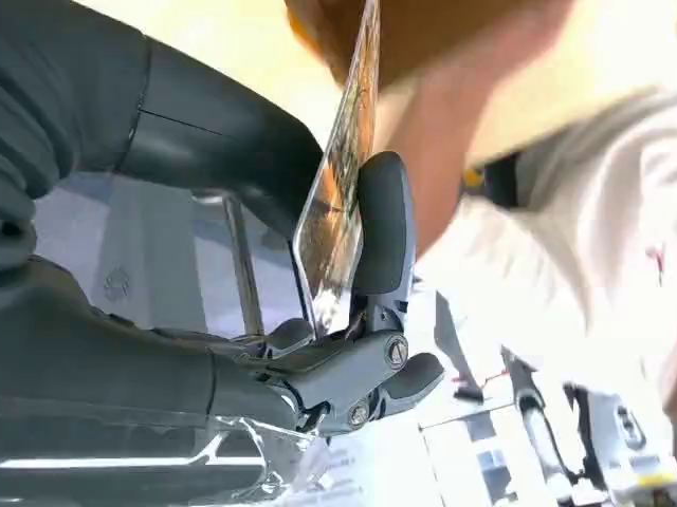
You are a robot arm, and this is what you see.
Looking at the spot at pixel (207,36) and the spot at pixel (79,241), the one further back is the spot at pixel (79,241).
The spot at pixel (665,377) is at a depth of 65 centimeters.
The actual distance between the spot at pixel (79,241) and the spot at pixel (641,472) is close to 236 centimeters.
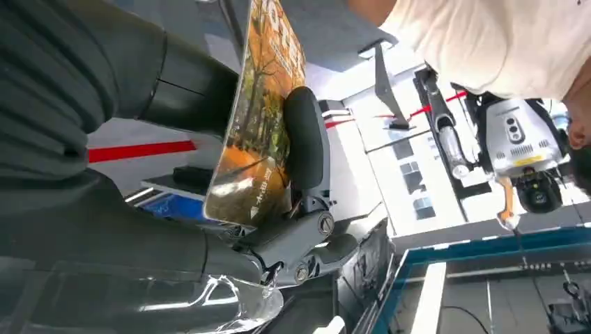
Looking at the spot at pixel (171,18) and the spot at pixel (452,138), the one further back is the spot at pixel (452,138).
The spot at pixel (523,172) is at a depth of 162 centimeters.
The actual distance between the spot at pixel (523,172) and the spot at pixel (443,99) is close to 59 centimeters.
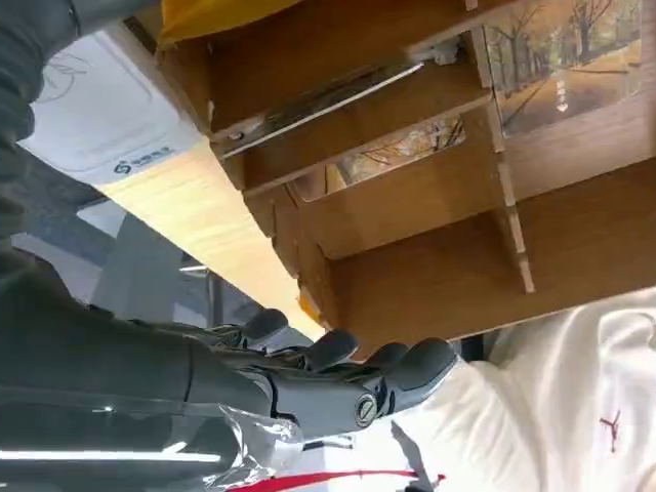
Looking at the printed logo at pixel (123,167) and the spot at pixel (653,417), the one further back is the spot at pixel (653,417).
The spot at pixel (236,146) is at a depth of 18 centimeters.
The actual distance between the printed logo at pixel (123,167) and the spot at pixel (236,146) is close to 11 centimeters.
